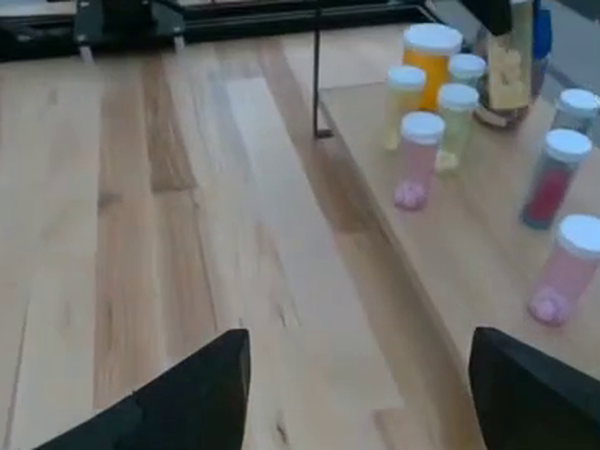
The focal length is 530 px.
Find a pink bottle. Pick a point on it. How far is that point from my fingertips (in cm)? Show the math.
Where the fingertips would meet: pixel (364, 352), depth ≈ 10.9 cm
Pink bottle: pixel (587, 239), depth ≈ 25.5 cm
Forward = object depth − fingertip depth = 25.5 − 10.9 = 14.6 cm
Right of the fingertips ≈ 12.2 cm
Down from the fingertips ≈ -3.0 cm
Total distance = √(forward² + right² + down²) = √(14.6² + 12.2² + (-3.0)²) = 19.3 cm
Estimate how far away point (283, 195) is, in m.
0.45
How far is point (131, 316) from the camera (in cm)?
35.2
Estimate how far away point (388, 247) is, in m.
0.40
